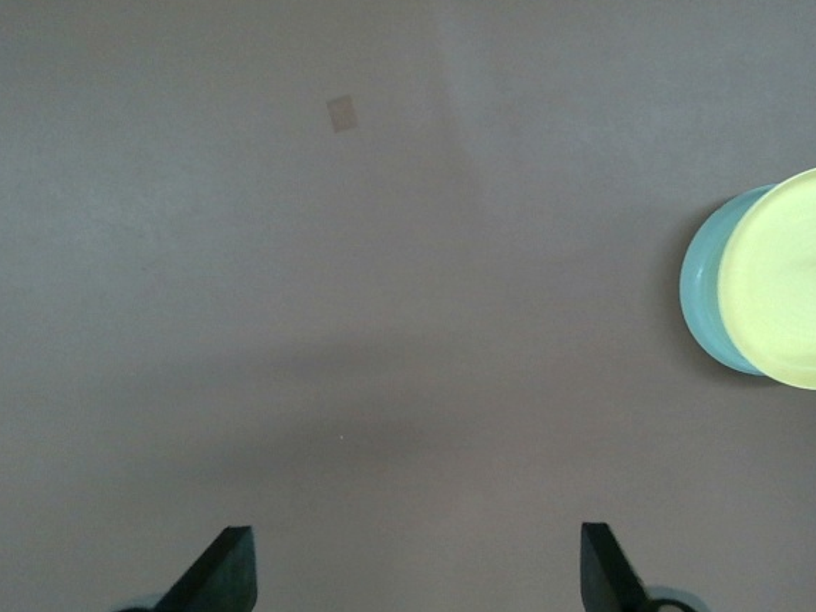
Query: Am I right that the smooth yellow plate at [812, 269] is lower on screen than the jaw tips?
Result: No
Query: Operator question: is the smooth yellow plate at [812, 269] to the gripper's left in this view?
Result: No
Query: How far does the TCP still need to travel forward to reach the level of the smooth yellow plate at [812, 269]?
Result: 0.303 metres
